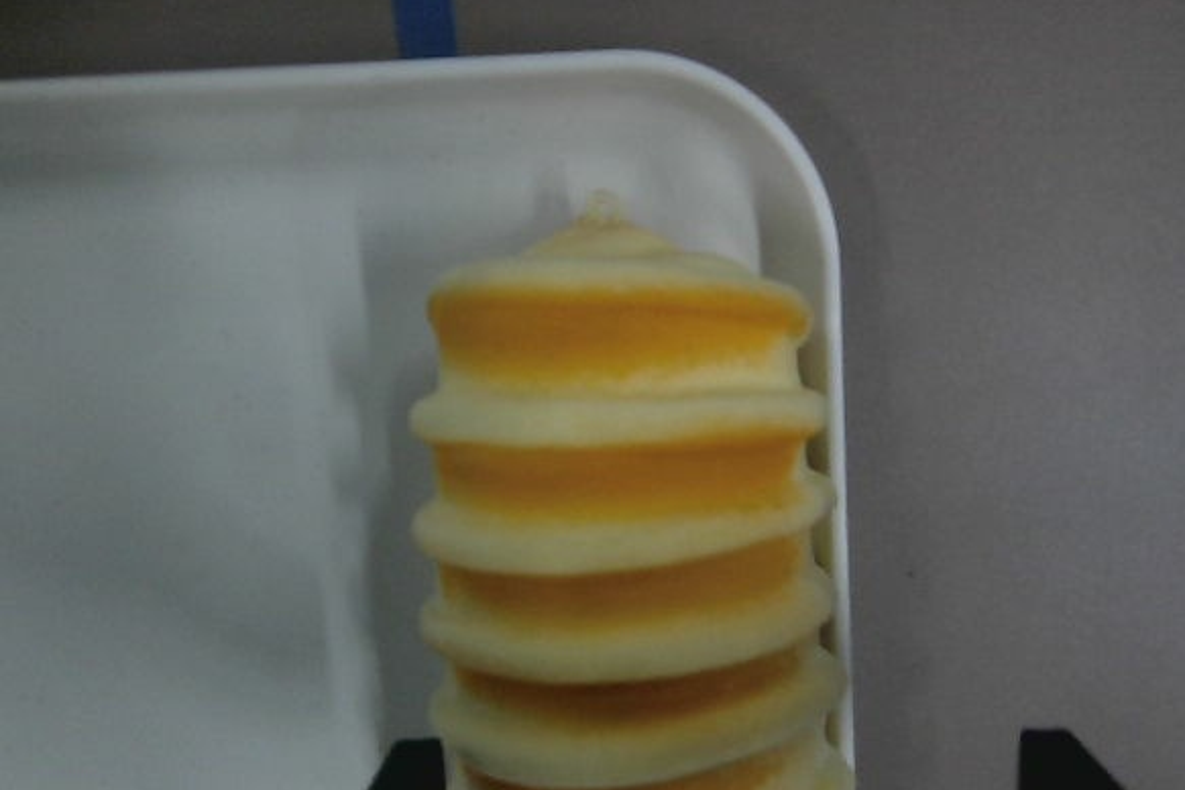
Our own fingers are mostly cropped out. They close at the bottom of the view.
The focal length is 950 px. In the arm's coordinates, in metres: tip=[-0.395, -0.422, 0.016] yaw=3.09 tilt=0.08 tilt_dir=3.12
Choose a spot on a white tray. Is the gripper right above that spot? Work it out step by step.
White tray: pixel (229, 243)
Where the gripper would land: (725, 756)
Offset right in the picture ≈ -0.081 m
Offset up in the picture ≈ 0.088 m
Picture right, in the arm's axes = (cos(yaw), sin(yaw)) = (cos(3.09), sin(3.09)) = (-0.999, 0.052)
Picture up, in the arm's axes = (-sin(yaw), cos(yaw)) = (-0.052, -0.999)
Move = offset right * picture right + offset up * picture up = -0.081 * (-0.999, 0.052) + 0.088 * (-0.052, -0.999) = (0.076, -0.092) m
Goal = tip + move = (-0.395, -0.422) + (0.076, -0.092) = (-0.319, -0.514) m
Distance to move = sqrt(0.076^2 + (-0.092)^2) = 0.119 m
Lined up (within 0.02 m)? 0.119 >= 0.02, so no
